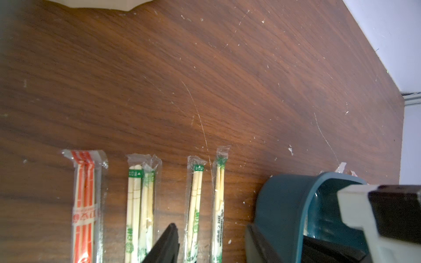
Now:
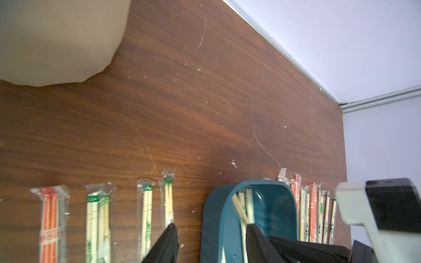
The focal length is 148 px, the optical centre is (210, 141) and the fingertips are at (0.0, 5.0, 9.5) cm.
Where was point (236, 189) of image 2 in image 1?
[319, 182]
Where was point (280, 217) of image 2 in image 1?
[336, 219]
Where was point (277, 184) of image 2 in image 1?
[353, 180]
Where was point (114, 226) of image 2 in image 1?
[158, 211]
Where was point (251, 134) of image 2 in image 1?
[312, 116]
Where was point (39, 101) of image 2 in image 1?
[73, 32]
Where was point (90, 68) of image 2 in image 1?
out of view
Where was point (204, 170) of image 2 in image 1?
[258, 153]
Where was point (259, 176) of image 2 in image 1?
[315, 169]
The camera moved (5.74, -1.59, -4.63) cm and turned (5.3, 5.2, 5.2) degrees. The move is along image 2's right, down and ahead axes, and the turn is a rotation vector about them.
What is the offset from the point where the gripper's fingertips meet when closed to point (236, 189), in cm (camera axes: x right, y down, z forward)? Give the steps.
Match in image 1: (319, 182)
Lens distortion: small
With the camera's turn undone = (319, 182) rotated by (-5.3, -5.2, -5.2) degrees = (306, 185)
Disparity in x = 306 - 236 = 70 px
Pixels from centre = 306 - 210 = 96 px
Depth = (focal length * move right - pixels from centre * move ahead) / disparity = (148 * 5.74 - 96 * (-4.63)) / 70 = (849.52 - (-444.48)) / 70 = 1294 / 70 = 18.5 cm
Right of the camera: about 3.1 cm
Down from the camera: about 5.6 cm
From the fingertips = (right, down, depth) - fingertips = (3.1, 5.6, 18.5) - (0.0, 5.0, 9.5) = (3.1, 0.6, 9.0) cm
Would closing now pinch that exact spot? no
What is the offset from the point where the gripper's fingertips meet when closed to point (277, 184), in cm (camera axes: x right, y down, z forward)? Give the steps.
Match in image 1: (353, 180)
Lens distortion: small
With the camera's turn undone = (353, 180) rotated by (-5.3, -5.2, -5.2) degrees = (335, 179)
Disparity in x = 335 - 277 = 58 px
Pixels from centre = 335 - 210 = 125 px
Depth = (focal length * move right - pixels from centre * move ahead) / disparity = (148 * 5.74 - 125 * (-4.63)) / 58 = (849.52 - (-578.75)) / 58 = 1428.27 / 58 = 24.6 cm
Right of the camera: about 11.1 cm
Down from the camera: about 6.6 cm
From the fingertips = (right, down, depth) - fingertips = (11.1, 6.6, 24.6) - (0.0, 5.0, 9.5) = (11.1, 1.6, 15.1) cm
Would closing now pinch that exact spot? no
